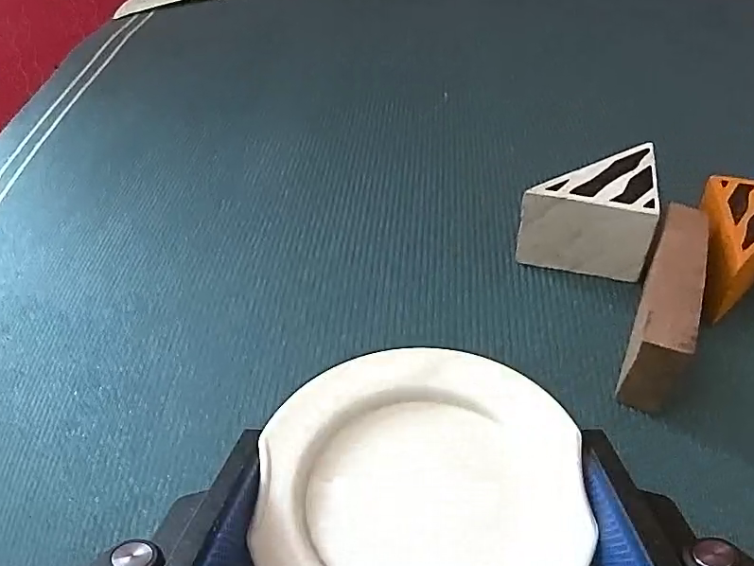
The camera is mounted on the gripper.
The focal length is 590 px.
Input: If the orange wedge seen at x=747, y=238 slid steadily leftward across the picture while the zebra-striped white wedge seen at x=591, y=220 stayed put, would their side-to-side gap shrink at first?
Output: yes
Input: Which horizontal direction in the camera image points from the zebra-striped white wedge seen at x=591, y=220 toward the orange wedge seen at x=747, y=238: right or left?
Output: right
